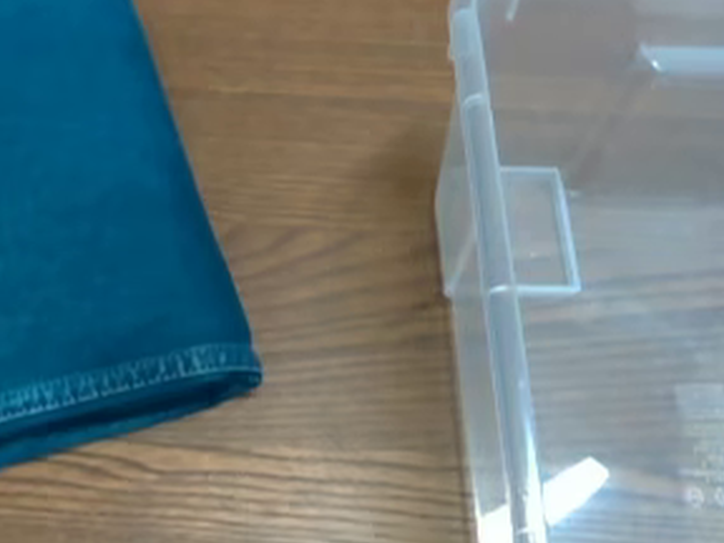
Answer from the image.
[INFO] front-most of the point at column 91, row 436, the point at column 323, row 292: point at column 91, row 436
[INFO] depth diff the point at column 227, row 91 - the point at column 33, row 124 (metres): 0.097
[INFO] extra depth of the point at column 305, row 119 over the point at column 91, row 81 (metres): 0.074
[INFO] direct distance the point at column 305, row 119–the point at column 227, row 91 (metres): 0.049
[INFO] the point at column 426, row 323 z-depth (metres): 0.422
